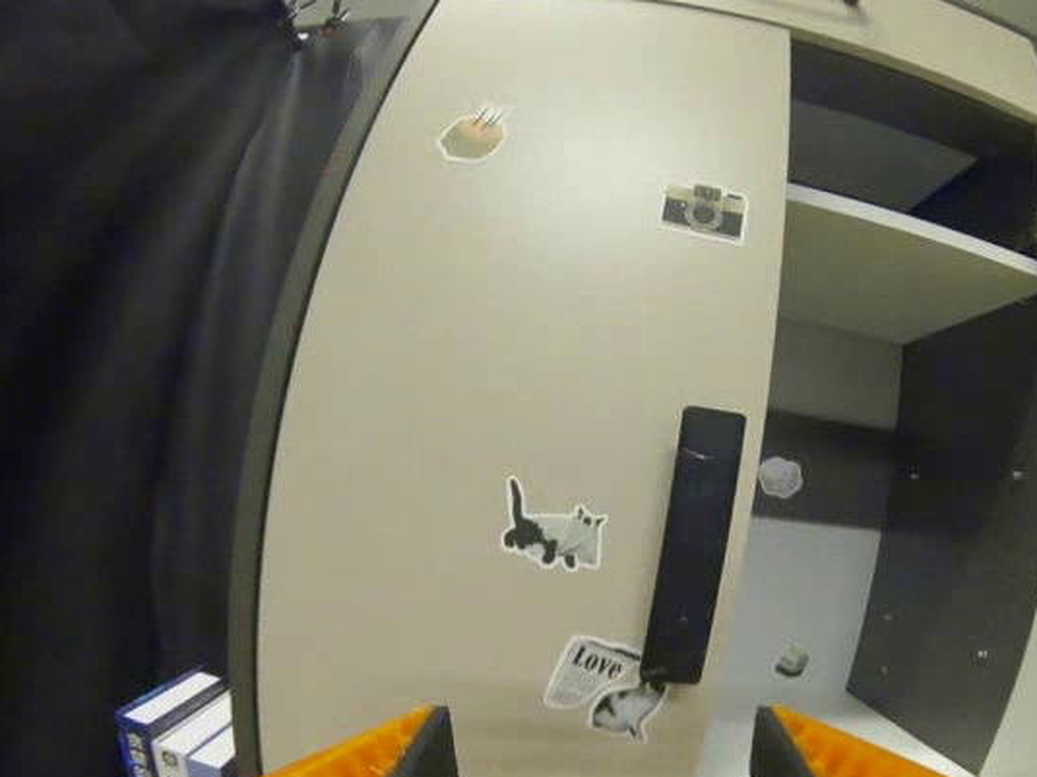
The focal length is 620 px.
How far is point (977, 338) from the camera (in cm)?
48.5
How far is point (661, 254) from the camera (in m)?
0.314
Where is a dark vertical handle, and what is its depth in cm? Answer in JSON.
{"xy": [710, 427], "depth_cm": 27.5}
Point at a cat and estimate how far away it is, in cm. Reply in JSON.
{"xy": [555, 537], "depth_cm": 30.0}
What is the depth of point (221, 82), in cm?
59.4
